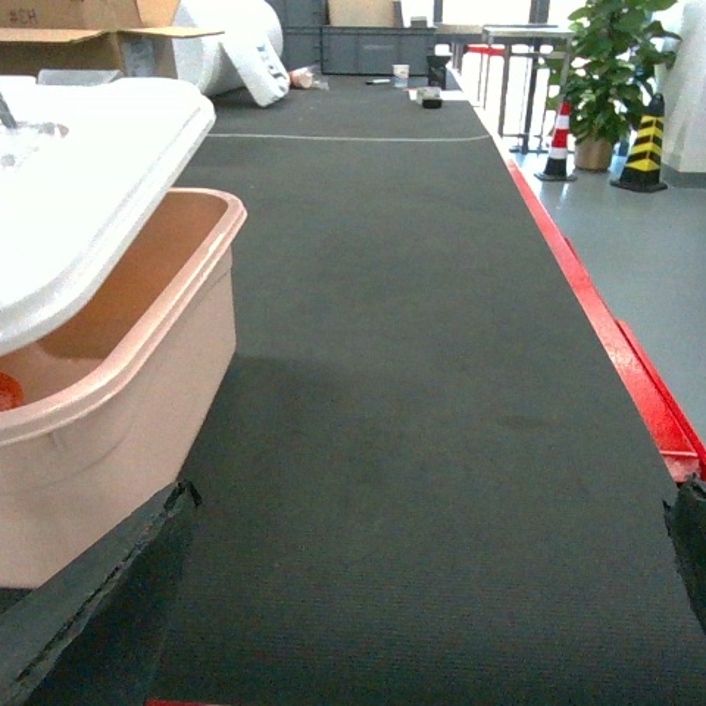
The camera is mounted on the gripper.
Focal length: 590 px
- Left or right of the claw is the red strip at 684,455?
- Right.
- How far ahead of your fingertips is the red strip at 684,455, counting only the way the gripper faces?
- Estimated 28.0 centimeters.
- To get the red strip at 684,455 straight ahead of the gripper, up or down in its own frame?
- Move down.
